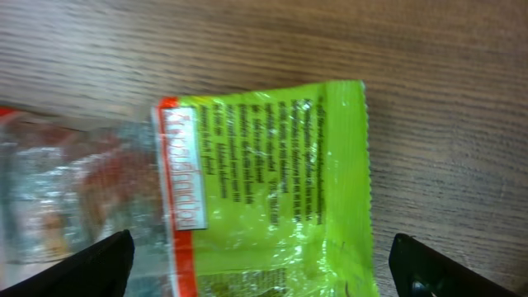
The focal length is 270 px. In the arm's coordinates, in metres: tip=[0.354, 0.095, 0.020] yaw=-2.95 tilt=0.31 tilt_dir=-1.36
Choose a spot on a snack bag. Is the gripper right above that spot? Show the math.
Snack bag: at (262, 153)
Where the gripper would land: (261, 223)
Error right in the image ≈ 0.001 m
Error up in the image ≈ 0.029 m
Image right, in the arm's axes = (cos(yaw), sin(yaw)) = (cos(-2.95), sin(-2.95)) = (-0.982, -0.190)
Image up, in the arm's axes = (-sin(yaw), cos(yaw)) = (0.190, -0.982)
Move = error right * image right + error up * image up = 0.001 * (-0.982, -0.190) + 0.029 * (0.190, -0.982) = (0.005, -0.029) m
Target = tip + move = (0.354, 0.095) + (0.005, -0.029) = (0.359, 0.066) m
Length of the move = sqrt(0.005^2 + (-0.029)^2) = 0.029 m
Lined up (within 0.02 m)? 0.029 >= 0.02, so no
